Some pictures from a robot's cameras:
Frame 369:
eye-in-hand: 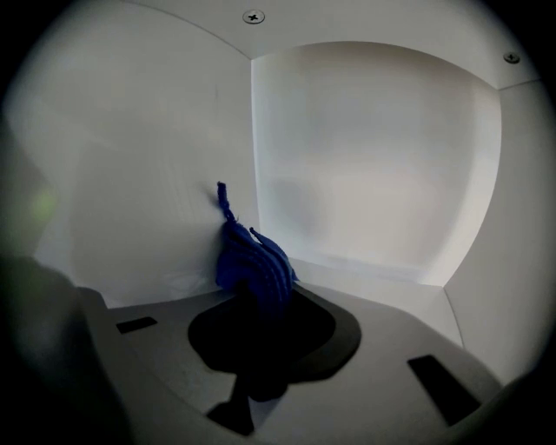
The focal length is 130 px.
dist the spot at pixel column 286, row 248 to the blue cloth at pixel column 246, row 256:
4 inches
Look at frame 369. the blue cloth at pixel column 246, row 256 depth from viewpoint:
4 inches
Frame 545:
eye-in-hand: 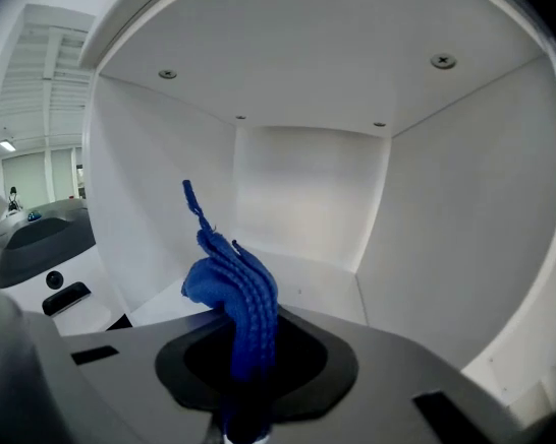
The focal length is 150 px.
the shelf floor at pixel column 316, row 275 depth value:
10 inches
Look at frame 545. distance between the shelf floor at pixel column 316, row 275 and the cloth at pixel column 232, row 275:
8 inches
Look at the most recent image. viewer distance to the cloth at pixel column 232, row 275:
4 inches
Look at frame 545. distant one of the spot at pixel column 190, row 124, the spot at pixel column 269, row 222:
the spot at pixel column 269, row 222
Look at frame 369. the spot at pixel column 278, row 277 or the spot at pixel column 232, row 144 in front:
the spot at pixel column 278, row 277
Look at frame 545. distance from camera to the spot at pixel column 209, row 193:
9 inches
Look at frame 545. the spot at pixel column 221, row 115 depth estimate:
7 inches
